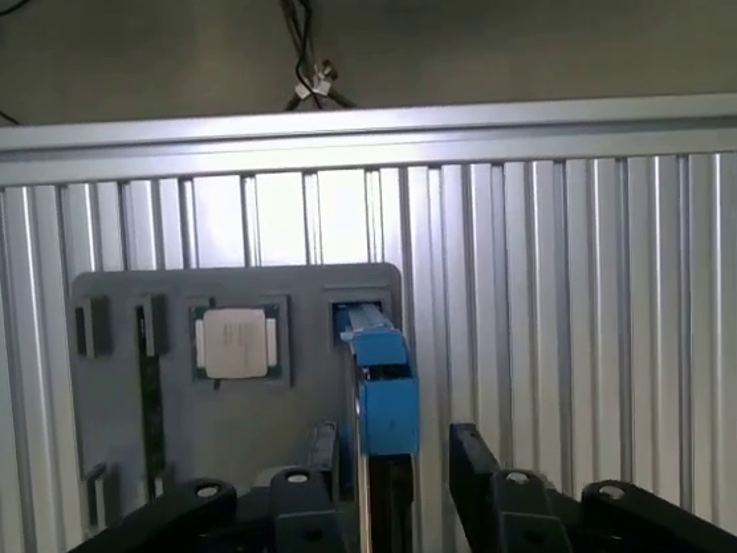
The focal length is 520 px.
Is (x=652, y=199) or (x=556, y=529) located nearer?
(x=556, y=529)

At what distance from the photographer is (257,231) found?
329 mm

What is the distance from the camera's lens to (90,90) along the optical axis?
111.2cm

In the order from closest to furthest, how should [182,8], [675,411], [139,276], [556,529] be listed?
[556,529]
[139,276]
[675,411]
[182,8]

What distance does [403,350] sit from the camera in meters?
0.178

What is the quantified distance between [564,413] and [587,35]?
1.056 m

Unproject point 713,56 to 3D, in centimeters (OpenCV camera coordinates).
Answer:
(75.4, -48.0, 114.4)

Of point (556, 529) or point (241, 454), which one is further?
point (241, 454)

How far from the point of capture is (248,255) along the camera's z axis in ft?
1.081

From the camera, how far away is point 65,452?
33.1 cm

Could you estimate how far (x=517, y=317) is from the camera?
33.8 cm

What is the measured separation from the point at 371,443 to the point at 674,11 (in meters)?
1.329

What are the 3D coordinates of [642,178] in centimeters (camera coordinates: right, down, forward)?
(17.6, -6.3, 33.7)

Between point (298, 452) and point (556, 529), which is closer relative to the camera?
point (556, 529)

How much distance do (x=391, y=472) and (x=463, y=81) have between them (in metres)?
1.079

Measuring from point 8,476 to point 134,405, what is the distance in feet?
0.328

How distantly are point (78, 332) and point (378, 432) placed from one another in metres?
0.212

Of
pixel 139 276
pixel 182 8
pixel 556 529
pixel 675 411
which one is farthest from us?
pixel 182 8

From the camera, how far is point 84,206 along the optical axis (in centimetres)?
32.4

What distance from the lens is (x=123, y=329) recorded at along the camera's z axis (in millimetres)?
321

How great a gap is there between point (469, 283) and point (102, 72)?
1102 millimetres

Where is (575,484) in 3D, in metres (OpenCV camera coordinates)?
(0.137, 0.138, 0.345)

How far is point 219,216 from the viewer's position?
328mm
